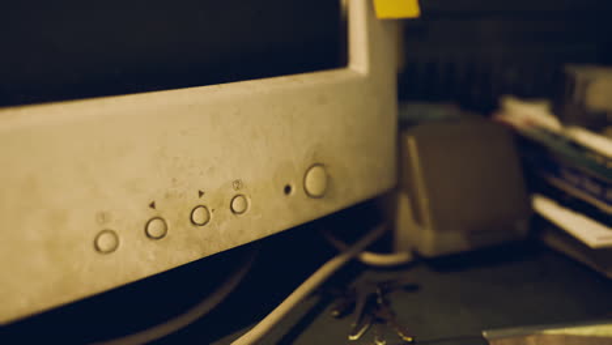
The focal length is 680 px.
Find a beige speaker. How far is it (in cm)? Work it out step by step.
Position in the image: (458, 188)
Edges: (413, 248), (504, 127)
Apparent size = sqrt((504 - 413)^2 + (248 - 127)^2) = 151 px
Physical size: about 14.0 cm
Distance from the camera = focal length * physical size / apparent size = 680 * 14.0 / 151 = 63.0 cm
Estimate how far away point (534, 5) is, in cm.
84.0
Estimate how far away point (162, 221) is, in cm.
48.9
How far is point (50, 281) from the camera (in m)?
0.457
